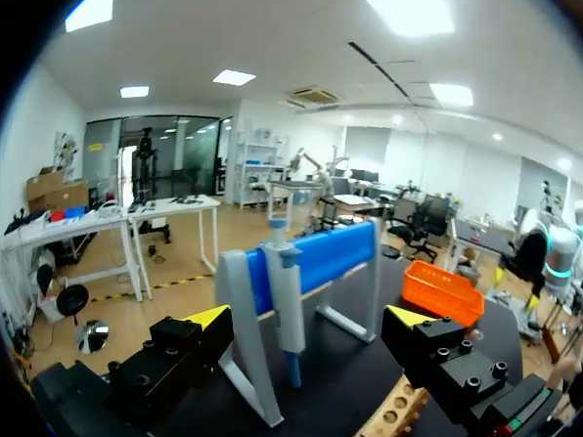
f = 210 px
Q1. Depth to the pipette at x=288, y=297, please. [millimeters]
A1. Approximately 186mm

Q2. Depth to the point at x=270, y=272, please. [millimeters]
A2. Approximately 195mm

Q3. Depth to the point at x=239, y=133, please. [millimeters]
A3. Approximately 4401mm

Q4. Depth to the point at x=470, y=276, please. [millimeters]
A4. Approximately 1566mm

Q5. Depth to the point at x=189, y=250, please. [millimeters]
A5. Approximately 2386mm

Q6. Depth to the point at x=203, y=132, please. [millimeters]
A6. Approximately 5062mm

